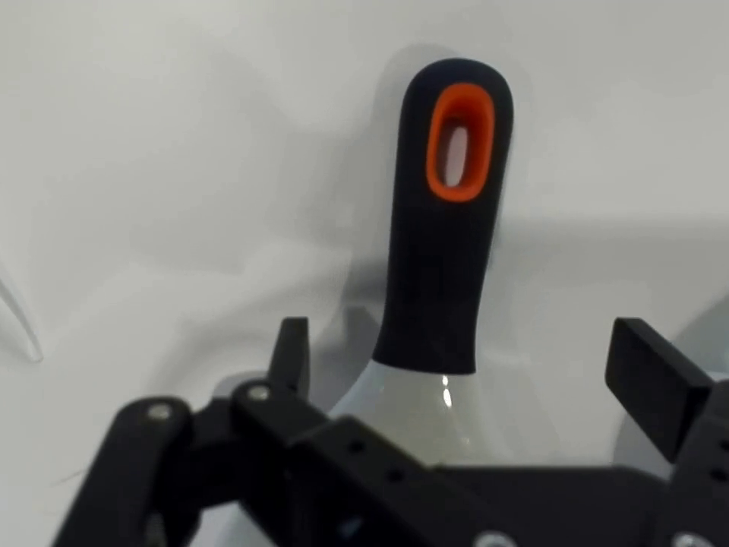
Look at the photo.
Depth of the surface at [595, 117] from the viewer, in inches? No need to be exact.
8
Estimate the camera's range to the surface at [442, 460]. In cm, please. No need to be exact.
22
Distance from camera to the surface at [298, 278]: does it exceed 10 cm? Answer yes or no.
yes
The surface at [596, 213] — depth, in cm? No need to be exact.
22
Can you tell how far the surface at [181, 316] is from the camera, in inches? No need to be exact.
8
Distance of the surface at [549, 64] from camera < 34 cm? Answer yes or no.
yes
